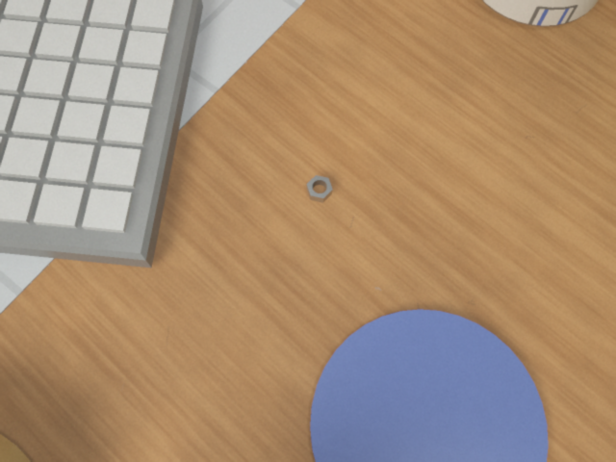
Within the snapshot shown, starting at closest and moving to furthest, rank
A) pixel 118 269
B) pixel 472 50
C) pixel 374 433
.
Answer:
pixel 374 433, pixel 118 269, pixel 472 50

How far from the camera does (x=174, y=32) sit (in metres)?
0.275

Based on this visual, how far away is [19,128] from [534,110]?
0.222 metres

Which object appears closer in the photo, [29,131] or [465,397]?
[465,397]

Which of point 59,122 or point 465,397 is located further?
point 59,122

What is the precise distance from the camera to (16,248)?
0.243 meters

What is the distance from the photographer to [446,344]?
9.39 inches

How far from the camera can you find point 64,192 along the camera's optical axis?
244mm

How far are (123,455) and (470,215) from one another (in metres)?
0.166

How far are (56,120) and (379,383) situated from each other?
0.169 metres

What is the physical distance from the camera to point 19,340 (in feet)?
0.794

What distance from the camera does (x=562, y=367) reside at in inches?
9.45

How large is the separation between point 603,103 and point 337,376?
0.568 ft

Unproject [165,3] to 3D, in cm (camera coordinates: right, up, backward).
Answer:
(-6.4, 10.1, -27.7)

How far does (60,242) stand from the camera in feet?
0.788

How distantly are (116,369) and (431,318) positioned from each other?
0.123m

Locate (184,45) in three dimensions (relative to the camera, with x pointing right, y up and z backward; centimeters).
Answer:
(-5.4, 8.1, -27.3)

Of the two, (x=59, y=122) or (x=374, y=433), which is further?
(x=59, y=122)

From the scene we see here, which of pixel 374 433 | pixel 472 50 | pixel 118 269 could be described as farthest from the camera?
pixel 472 50

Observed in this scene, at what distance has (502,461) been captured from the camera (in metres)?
0.224

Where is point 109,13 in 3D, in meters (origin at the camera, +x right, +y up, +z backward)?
(-0.088, 0.096, -0.275)

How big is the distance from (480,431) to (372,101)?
14.6cm

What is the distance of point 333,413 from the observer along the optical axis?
0.229 metres
